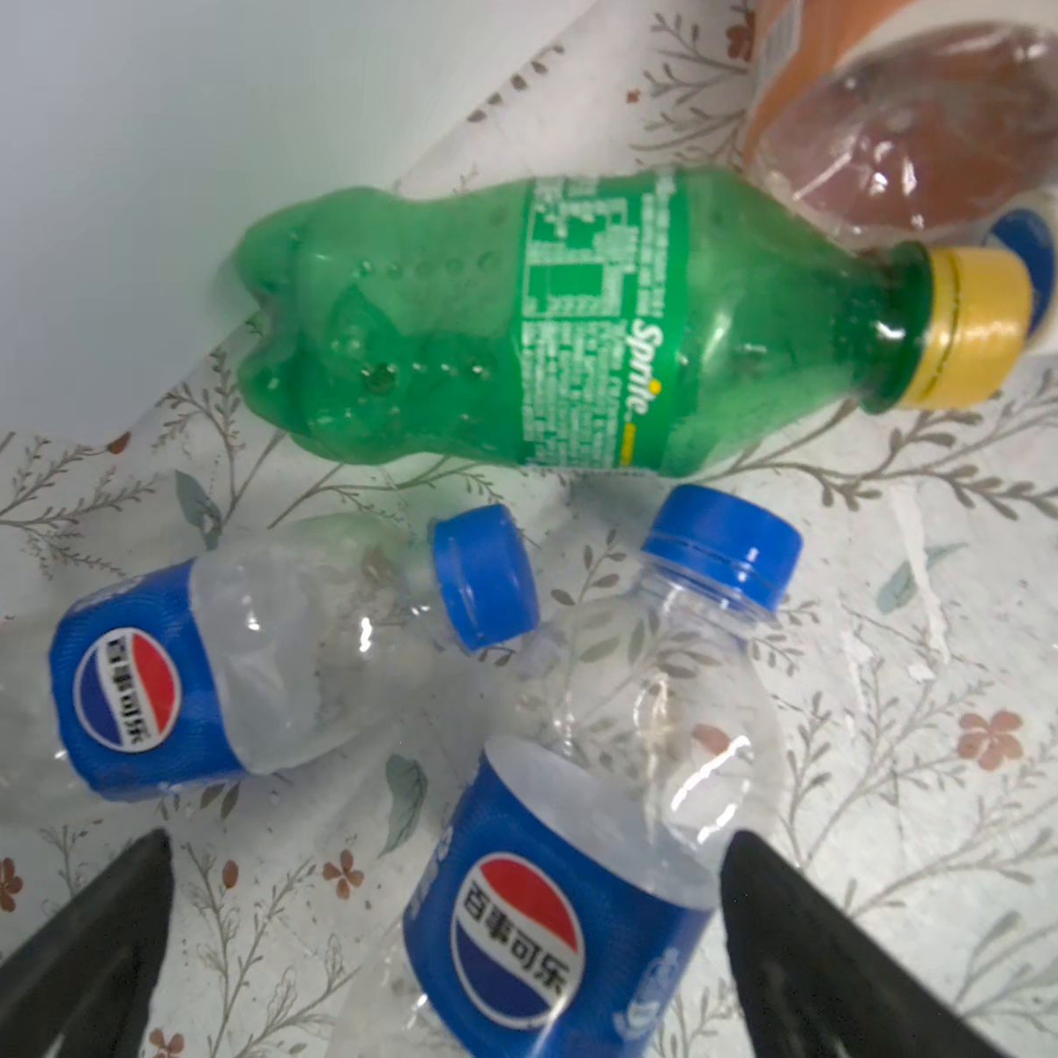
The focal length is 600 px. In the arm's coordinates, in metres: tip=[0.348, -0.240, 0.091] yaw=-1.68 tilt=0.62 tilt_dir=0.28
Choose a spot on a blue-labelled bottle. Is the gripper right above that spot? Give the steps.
Blue-labelled bottle: at (540, 924)
Going straight down, the gripper lands at: (474, 810)
Error right in the image ≈ 0.014 m
Error up in the image ≈ -0.016 m
Image right, in the arm's axes = (cos(yaw), sin(yaw)) = (cos(-1.68), sin(-1.68)) = (-0.109, -0.994)
Image up, in the arm's axes = (-sin(yaw), cos(yaw)) = (0.994, -0.109)
Move = error right · image right + error up · image up = 0.014 · (-0.109, -0.994) + (-0.016) · (0.994, -0.109) = (-0.017, -0.012) m
Goal = tip + move = (0.348, -0.240) + (-0.017, -0.012) = (0.331, -0.252) m
Distance to move = √((-0.017)² + (-0.012)²) = 0.021 m
Lined up (within 0.02 m)? 0.021 ≥ 0.02, so no
